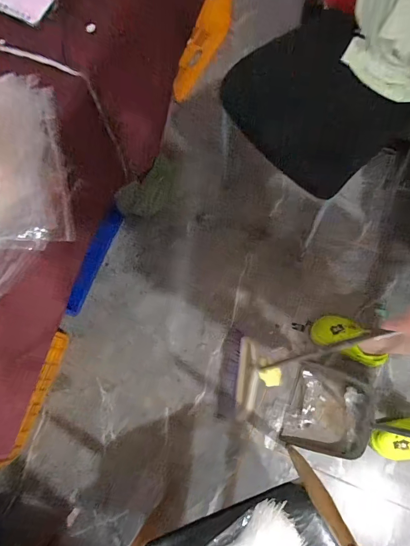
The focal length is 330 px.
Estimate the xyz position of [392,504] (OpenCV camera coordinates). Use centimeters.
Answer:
(62.9, 77.4, 94.2)

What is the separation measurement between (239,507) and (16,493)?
0.87 meters

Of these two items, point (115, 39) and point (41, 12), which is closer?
point (41, 12)

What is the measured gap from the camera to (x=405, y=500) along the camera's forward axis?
938 mm

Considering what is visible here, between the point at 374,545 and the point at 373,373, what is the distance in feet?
1.82

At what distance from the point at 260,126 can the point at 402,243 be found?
2.210 feet

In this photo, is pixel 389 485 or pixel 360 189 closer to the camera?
pixel 389 485

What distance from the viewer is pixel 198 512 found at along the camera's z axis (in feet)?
3.14

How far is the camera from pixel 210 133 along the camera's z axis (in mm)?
1873

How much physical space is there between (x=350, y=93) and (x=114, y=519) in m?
1.55

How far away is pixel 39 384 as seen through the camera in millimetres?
1180

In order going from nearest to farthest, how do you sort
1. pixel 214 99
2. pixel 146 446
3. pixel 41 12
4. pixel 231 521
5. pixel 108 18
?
pixel 231 521 → pixel 41 12 → pixel 108 18 → pixel 146 446 → pixel 214 99

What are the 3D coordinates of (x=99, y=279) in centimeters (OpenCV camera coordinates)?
(-40.1, 4.2, 132.4)

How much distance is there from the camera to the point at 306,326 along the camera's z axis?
1166 mm

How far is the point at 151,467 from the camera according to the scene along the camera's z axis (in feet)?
3.46

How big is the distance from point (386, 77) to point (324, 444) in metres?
1.11

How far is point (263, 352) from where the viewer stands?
44.79 inches

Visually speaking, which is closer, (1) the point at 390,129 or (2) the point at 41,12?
(2) the point at 41,12

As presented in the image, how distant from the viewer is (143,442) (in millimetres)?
1090

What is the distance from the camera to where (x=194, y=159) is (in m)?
1.67

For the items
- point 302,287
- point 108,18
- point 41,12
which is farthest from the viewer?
point 302,287

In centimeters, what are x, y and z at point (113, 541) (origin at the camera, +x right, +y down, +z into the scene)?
(-29.9, 88.8, 98.5)

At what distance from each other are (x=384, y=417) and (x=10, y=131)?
1285 millimetres
